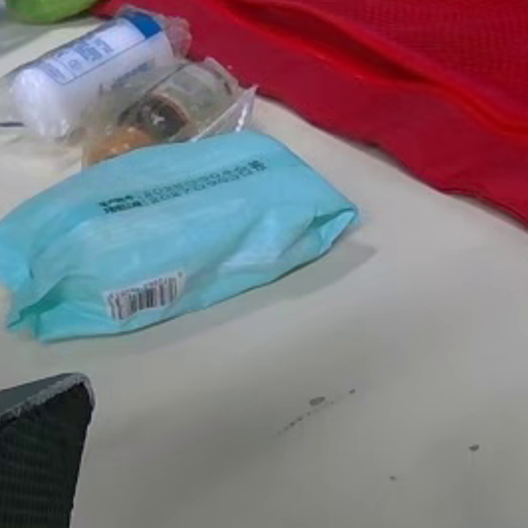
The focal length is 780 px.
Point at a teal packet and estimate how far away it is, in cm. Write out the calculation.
Position in the image: (161, 233)
Endpoints: (6, 287), (318, 176)
Apparent span = √((318 − 6)² + (287 − 176)²) = 331 px
Real span ≈ 9.2 cm
Distance = focal length × real span / apparent span = 780 × 9.2 / 331 = 21.7 cm
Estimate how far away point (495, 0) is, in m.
0.354
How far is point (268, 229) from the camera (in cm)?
21.6
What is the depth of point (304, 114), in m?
0.300
